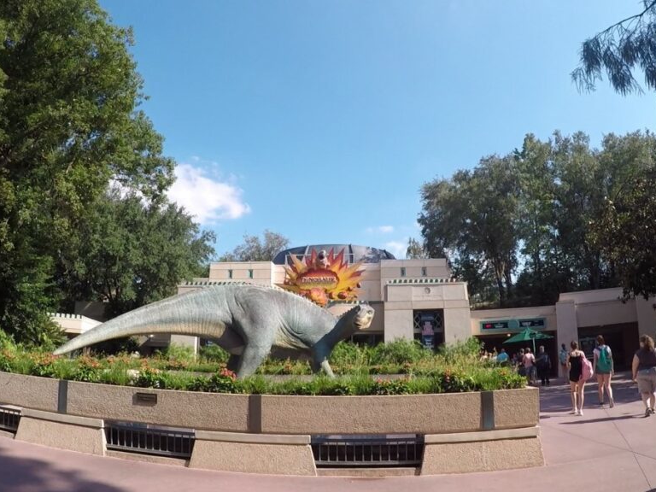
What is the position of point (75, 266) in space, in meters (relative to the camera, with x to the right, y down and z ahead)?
(-16.76, 1.39, 38.78)

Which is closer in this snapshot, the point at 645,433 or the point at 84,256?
the point at 645,433

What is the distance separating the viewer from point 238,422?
270 inches

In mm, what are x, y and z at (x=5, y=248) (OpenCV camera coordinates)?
(-11827, 110, 21351)

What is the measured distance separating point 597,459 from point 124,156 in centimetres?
1931

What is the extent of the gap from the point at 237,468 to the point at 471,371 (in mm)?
3301

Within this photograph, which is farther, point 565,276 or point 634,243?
point 565,276

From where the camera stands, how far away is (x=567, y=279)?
43.7 m

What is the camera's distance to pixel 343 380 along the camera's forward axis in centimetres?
741

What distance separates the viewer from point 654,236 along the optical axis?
2111cm

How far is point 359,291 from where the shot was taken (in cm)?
4089

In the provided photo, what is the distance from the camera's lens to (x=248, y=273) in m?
40.8

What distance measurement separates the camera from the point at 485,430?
6900 millimetres

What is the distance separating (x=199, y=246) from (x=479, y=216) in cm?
2196

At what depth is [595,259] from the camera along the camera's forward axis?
41.8 metres

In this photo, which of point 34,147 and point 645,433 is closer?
point 645,433

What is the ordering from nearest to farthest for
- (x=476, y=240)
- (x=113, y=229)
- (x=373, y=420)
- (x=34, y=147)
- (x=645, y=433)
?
(x=373, y=420) < (x=645, y=433) < (x=34, y=147) < (x=113, y=229) < (x=476, y=240)

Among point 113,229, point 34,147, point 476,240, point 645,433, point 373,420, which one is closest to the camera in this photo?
point 373,420

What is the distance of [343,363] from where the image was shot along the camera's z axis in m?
17.0

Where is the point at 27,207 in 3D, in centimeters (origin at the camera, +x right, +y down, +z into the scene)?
(-1051, -136, 2039)

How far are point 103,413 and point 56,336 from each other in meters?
22.0

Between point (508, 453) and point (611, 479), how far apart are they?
1061 millimetres

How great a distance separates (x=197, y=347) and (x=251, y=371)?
24.4m
